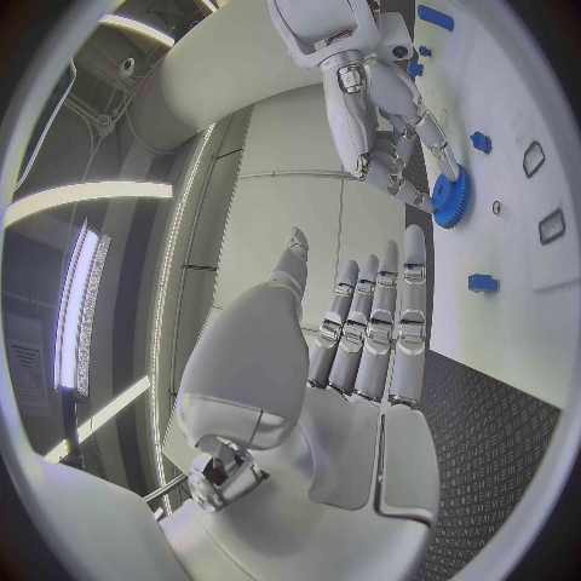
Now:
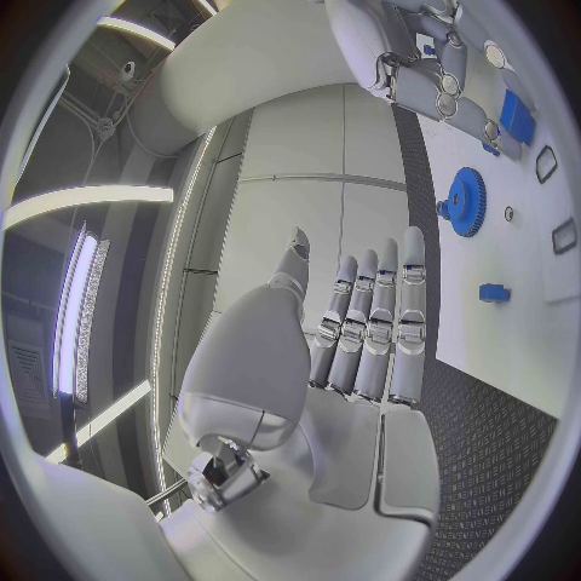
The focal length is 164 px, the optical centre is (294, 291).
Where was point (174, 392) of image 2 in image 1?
[174, 389]
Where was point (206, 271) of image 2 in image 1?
[205, 268]
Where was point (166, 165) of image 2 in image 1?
[165, 161]
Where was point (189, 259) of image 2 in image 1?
[188, 256]
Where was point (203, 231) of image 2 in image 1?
[203, 228]
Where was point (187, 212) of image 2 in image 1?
[185, 209]
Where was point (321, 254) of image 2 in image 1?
[319, 250]
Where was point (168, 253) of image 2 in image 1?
[167, 250]
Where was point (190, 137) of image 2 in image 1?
[189, 133]
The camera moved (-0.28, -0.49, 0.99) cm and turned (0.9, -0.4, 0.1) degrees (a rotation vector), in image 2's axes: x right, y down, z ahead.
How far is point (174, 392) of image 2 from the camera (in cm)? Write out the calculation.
Same point in image 1: (174, 389)
Lens distortion: too large to triangulate
Depth ≈ 135.6 cm
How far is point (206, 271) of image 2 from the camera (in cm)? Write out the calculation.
Same point in image 1: (205, 268)
Lens distortion: too large to triangulate
Depth ≈ 147.4 cm
